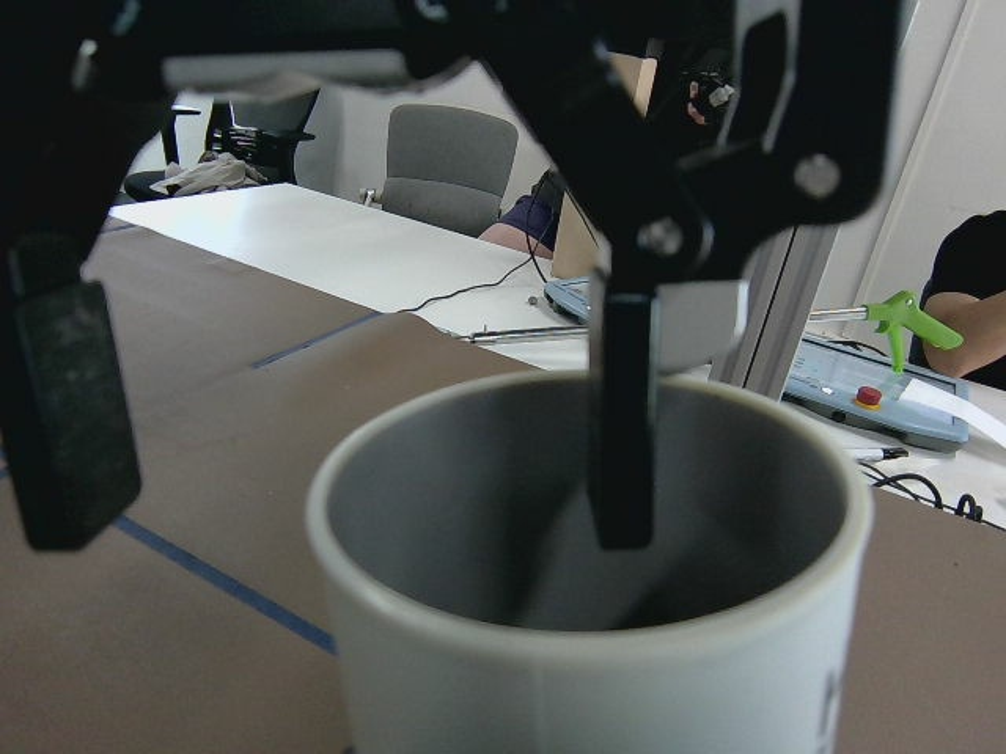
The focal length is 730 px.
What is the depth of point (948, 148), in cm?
210.8
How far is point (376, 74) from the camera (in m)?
0.10
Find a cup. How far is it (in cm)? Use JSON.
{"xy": [494, 635], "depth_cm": 8.6}
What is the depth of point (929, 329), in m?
1.05
